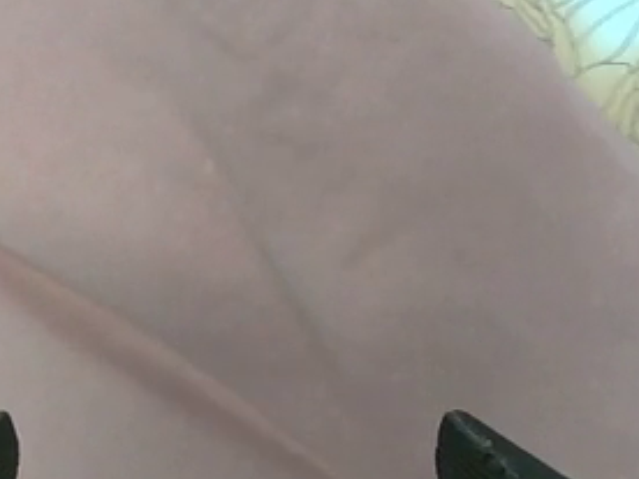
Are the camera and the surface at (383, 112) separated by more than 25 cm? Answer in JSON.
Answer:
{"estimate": false}
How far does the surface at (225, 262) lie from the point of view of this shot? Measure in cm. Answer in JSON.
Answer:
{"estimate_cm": 20.8}
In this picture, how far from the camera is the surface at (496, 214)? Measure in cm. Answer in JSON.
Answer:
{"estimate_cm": 19.8}
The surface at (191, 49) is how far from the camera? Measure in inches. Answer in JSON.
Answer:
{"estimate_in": 8.0}
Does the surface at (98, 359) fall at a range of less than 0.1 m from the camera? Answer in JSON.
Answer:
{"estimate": false}
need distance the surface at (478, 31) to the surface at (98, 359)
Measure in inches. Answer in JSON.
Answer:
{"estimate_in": 4.6}
